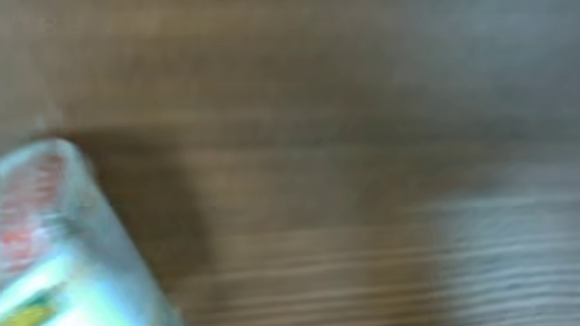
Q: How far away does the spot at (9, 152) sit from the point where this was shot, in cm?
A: 21.9 cm
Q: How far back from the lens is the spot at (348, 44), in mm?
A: 242 mm
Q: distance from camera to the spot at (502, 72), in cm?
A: 26.9 cm
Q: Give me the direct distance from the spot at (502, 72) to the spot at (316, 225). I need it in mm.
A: 113 mm
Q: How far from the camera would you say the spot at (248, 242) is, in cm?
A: 27.3 cm
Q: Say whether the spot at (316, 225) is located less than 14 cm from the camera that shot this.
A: no
